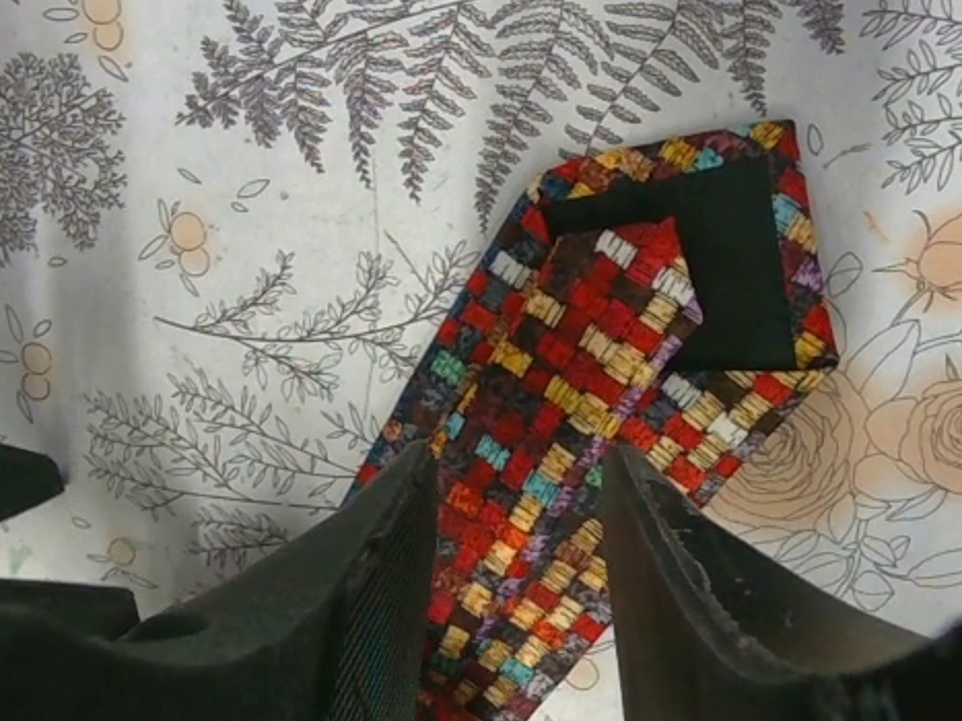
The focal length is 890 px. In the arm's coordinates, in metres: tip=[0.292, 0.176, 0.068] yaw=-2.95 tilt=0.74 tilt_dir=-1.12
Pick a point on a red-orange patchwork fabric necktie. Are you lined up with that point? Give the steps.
Red-orange patchwork fabric necktie: at (635, 332)
Where the gripper would land, going straight down: (573, 404)
Error right in the image ~ 0.013 m
Error up in the image ~ 0.016 m
Image right, in the arm's axes = (cos(yaw), sin(yaw)) = (cos(-2.95), sin(-2.95)) = (-0.982, -0.190)
Image up, in the arm's axes = (-sin(yaw), cos(yaw)) = (0.190, -0.982)
Move = error right * image right + error up * image up = 0.013 * (-0.982, -0.190) + 0.016 * (0.190, -0.982) = (-0.010, -0.018) m
New position = tip + move = (0.292, 0.176) + (-0.010, -0.018) = (0.282, 0.158) m
Distance to move = sqrt((-0.010)**2 + (-0.018)**2) = 0.021 m
Lined up (within 0.02 m)? 0.021 >= 0.02, so no
